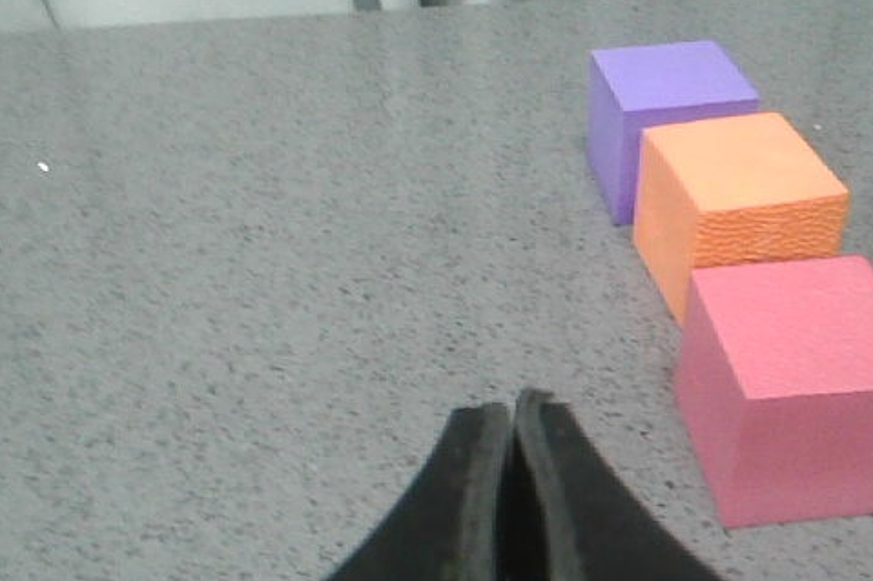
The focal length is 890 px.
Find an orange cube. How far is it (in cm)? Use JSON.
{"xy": [735, 188], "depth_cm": 33.1}
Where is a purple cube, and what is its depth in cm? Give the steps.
Pixel: (646, 86)
Opposite edges: (589, 156), (715, 43)
Size in the image = sqrt((715 - 589)**2 + (156 - 43)**2) = 169 px
Real size ~ 8.0 cm
Distance = focal length * real size / size in the image = 890 * 8.0 / 169 = 42.1 cm
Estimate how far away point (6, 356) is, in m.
0.35
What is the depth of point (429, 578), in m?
0.07
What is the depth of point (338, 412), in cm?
32.7
